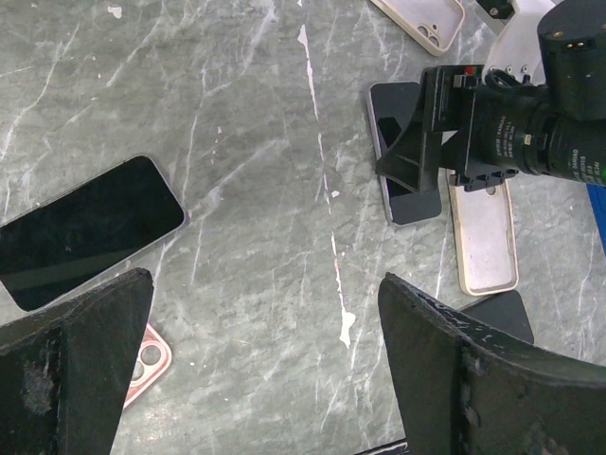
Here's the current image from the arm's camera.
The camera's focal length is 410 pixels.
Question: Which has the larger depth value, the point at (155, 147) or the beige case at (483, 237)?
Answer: beige case at (483, 237)

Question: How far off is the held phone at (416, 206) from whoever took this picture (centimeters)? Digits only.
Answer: 44.2

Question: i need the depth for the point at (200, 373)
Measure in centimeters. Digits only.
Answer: 34.9

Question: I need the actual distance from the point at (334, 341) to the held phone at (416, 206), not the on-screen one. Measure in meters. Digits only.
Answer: 0.166

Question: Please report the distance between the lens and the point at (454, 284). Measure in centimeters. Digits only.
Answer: 45.9

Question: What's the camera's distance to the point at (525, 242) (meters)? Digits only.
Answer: 0.504

